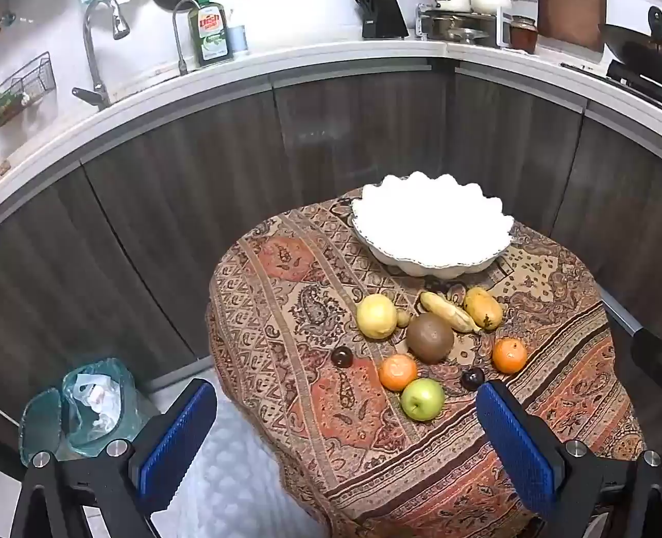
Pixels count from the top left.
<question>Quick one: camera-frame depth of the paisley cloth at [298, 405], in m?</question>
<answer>0.357 m</answer>
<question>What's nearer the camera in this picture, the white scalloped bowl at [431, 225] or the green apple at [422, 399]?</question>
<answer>the green apple</answer>
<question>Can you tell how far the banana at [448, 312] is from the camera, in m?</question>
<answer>0.412 m</answer>
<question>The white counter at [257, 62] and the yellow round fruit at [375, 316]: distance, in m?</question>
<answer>0.487 m</answer>
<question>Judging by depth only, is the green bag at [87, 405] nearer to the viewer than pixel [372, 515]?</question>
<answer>nope</answer>
